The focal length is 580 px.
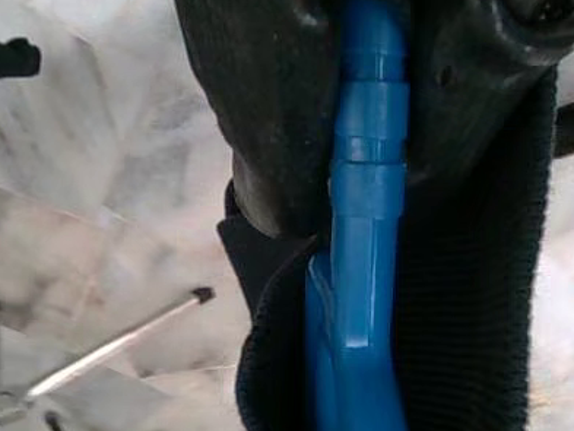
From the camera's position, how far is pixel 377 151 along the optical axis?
0.208ft

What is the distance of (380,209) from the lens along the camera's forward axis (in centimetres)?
6.5

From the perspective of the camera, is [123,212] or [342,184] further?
[123,212]

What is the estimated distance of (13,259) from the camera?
1088mm

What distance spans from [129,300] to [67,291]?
0.122m

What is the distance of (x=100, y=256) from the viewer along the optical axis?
1.046m

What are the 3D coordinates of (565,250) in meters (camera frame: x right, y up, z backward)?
(0.419, -0.052, -0.851)

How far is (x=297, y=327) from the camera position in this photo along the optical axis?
0.088m

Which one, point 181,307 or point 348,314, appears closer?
point 348,314

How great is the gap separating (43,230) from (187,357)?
1.132ft

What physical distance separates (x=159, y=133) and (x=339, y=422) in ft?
2.979

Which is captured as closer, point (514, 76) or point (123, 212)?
point (514, 76)

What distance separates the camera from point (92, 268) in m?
1.059

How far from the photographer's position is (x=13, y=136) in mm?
993

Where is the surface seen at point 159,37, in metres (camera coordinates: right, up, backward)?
(-0.187, 0.261, -0.888)

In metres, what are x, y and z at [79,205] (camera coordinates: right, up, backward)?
(-0.356, 0.016, -1.017)

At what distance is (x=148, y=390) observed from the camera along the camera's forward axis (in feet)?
3.745

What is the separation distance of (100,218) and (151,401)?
39.2 cm

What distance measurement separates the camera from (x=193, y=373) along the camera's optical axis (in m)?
1.102

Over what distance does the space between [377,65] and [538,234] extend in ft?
0.096

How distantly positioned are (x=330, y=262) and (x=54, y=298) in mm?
1135
